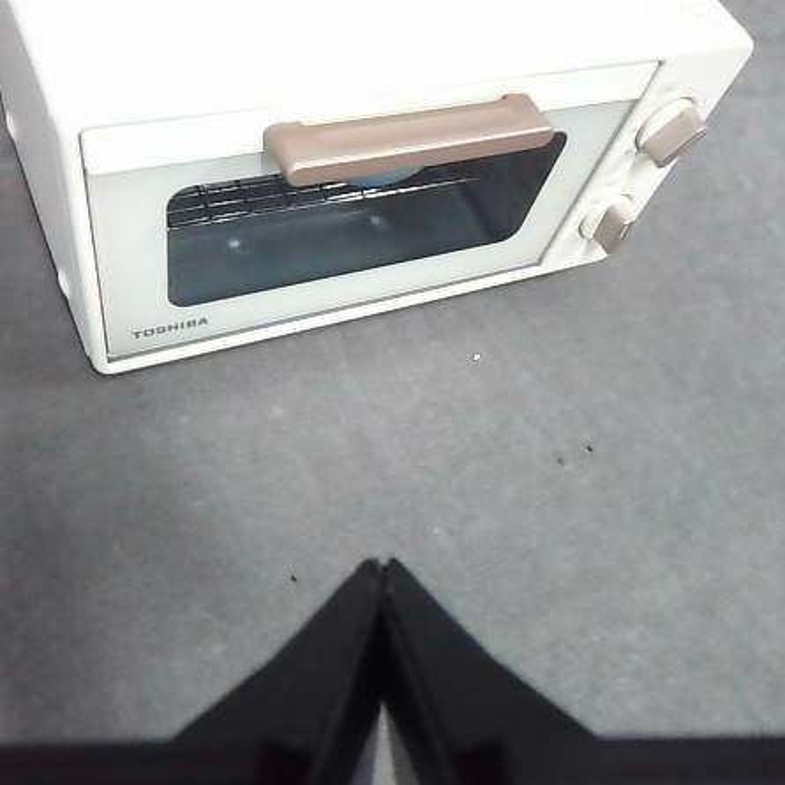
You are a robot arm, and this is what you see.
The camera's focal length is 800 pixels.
jaw tips to the oven @ 334,168 forward along the gripper's axis ... 245 mm.
TCP line-up move for the oven @ 334,168 ... Left: 20 mm and up: 54 mm.
